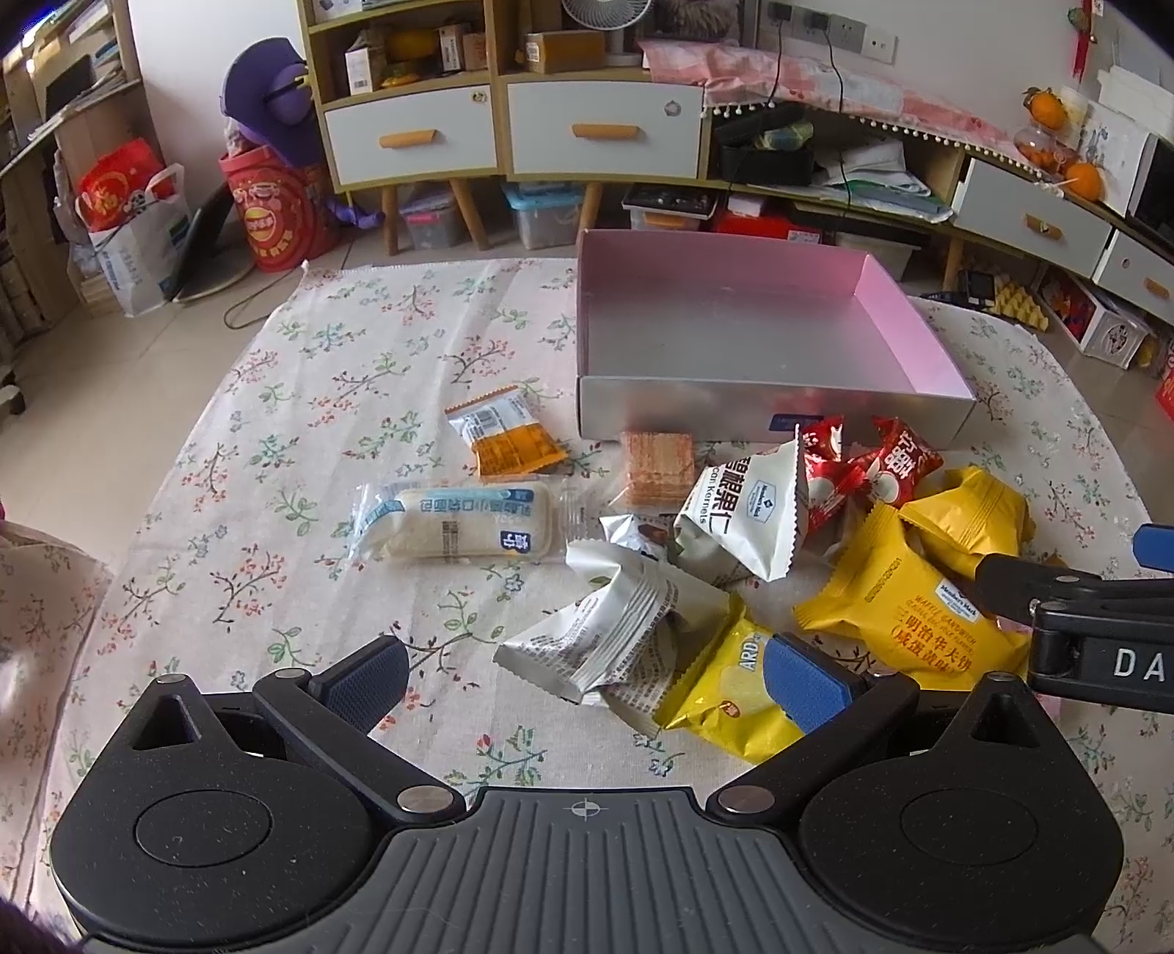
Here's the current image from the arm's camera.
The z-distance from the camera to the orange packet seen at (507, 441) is 30.8 centimetres.
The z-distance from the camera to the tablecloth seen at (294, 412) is 34.9 centimetres.
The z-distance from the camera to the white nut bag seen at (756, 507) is 22.7 centimetres.
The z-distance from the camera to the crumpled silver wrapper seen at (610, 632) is 20.3 centimetres.
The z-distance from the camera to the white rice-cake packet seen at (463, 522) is 26.7 centimetres.
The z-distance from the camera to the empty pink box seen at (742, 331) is 38.4 centimetres.
